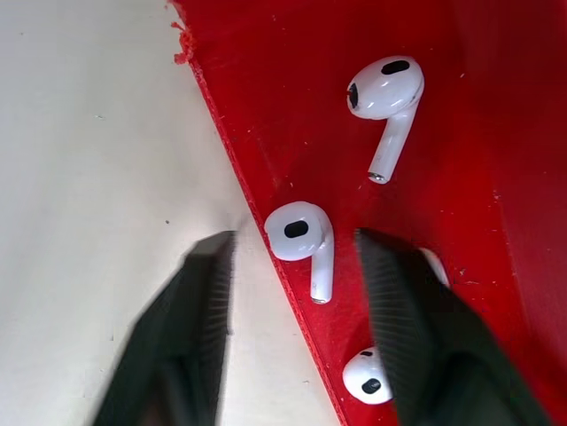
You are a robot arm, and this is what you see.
What is the direct line distance between the spot at x=236, y=33 and the spot at x=164, y=221? I need it in metres. No need to be exact.
0.06
Under 0.2 m from the camera, the spot at x=96, y=153?
yes
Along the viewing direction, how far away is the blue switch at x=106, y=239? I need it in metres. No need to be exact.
not found
